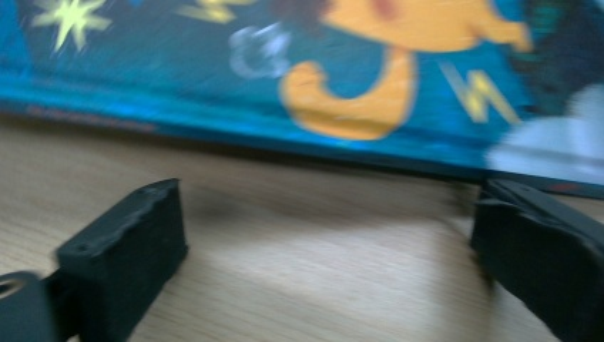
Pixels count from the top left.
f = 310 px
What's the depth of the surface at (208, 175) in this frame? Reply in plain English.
Approximately 11.4 centimetres.
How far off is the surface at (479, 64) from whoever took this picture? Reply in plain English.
9.3 centimetres.
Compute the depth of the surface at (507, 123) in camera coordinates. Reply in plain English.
That's 8.9 centimetres.
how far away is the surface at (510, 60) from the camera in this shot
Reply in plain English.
It's 9.5 centimetres away.
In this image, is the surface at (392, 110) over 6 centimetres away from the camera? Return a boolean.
true
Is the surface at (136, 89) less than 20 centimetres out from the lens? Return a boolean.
true
